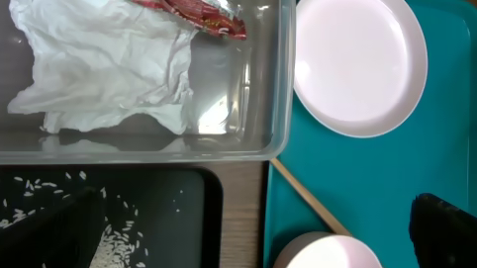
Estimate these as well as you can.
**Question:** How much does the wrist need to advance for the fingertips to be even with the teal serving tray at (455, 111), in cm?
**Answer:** Looks like 30.2 centimetres.

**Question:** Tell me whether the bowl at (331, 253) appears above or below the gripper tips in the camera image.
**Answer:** The bowl at (331, 253) appears below the gripper tips in the camera image.

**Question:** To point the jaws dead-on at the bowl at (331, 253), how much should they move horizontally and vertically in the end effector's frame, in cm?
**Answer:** To center the bowl at (331, 253) on the tool axis, the gripper moves 7.7 centimetres to the right and 22.8 centimetres down.

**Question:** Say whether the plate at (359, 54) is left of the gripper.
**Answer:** nope

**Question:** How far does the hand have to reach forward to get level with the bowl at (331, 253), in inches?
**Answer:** Roughly 6.2 inches.

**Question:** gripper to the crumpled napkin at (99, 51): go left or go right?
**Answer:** Left for the crumpled napkin at (99, 51).

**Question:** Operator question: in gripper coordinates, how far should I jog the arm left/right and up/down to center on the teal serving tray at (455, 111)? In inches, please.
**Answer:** Move the gripper 10.4 inches to the right and 5.4 inches down.

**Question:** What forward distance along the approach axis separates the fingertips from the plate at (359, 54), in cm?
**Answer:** 29.3 centimetres.

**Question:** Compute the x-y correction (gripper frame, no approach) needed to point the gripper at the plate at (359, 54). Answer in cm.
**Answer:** Aligning the claw with the plate at (359, 54) in gripper coordinates takes 12.1 centimetres to the right and 5.6 centimetres down.

